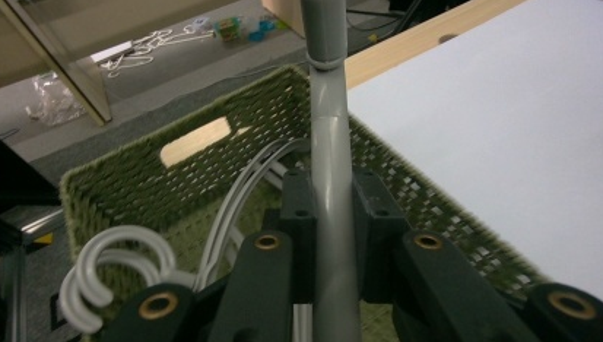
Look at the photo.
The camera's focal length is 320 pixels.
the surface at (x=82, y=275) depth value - 21.0 cm
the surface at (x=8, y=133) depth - 159.1 cm
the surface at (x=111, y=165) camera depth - 30.0 cm
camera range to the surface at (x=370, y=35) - 167.1 cm
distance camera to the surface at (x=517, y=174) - 36.2 cm
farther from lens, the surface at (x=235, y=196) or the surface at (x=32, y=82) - The surface at (x=32, y=82)
